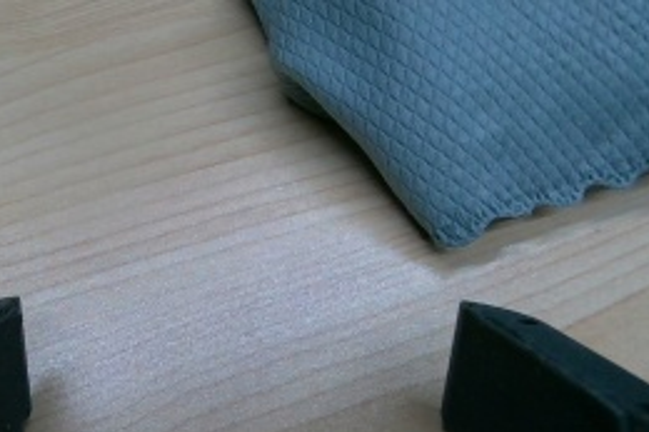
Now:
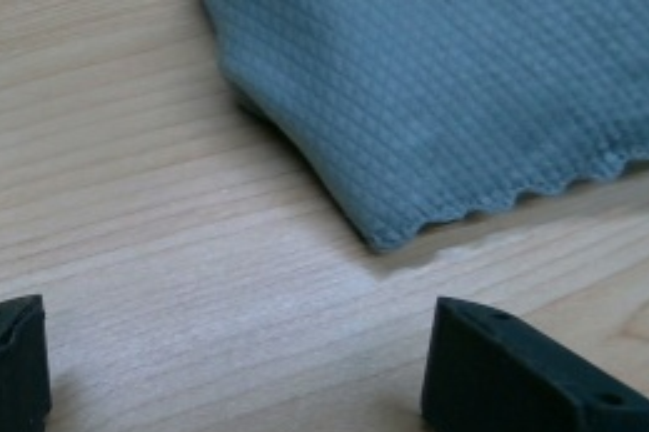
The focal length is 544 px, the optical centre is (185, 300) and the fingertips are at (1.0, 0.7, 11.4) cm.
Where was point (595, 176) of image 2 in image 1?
out of view
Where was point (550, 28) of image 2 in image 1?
[623, 14]
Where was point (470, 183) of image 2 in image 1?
[538, 177]
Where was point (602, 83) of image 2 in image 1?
out of view
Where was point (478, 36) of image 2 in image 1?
[547, 24]
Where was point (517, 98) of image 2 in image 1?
[588, 88]
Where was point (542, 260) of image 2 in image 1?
[613, 255]
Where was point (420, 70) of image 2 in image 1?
[488, 60]
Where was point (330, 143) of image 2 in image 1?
[394, 138]
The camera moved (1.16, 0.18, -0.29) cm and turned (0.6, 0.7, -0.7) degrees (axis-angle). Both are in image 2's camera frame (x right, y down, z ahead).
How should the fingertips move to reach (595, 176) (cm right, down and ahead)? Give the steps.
In image 1: out of view, so can't triangulate
Depth by eye ≈ 12.8 cm
Right of the camera ≈ 9.8 cm
Down from the camera ≈ -3.0 cm
Offset = (right, down, depth) - fingertips = (9.8, -3.0, 12.8) - (1.0, 0.7, 11.4) = (8.8, -3.7, 1.4) cm
Would the fingertips close on that exact spot? no
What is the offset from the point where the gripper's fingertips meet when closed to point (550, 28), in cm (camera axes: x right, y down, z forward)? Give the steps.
In image 1: (623, 14)
Lens distortion: small
With the camera's turn undone = (623, 14) rotated by (-0.6, -0.7, 0.7) degrees = (613, 29)
Disparity in x = 613 - 550 = 63 px
Pixels from centre = 613 - 185 = 428 px
Depth = (focal length * move right - pixels from centre * move ahead) / disparity = (544 * 1.16 - 428 * (-0.29)) / 63 = (631.04 - (-124.12)) / 63 = 755.16 / 63 = 12.0 cm
Right of the camera ≈ 8.2 cm
Down from the camera ≈ -6.1 cm
Offset = (right, down, depth) - fingertips = (8.2, -6.1, 12.0) - (1.0, 0.7, 11.4) = (7.2, -6.8, 0.6) cm
Would the fingertips close on that exact spot? no
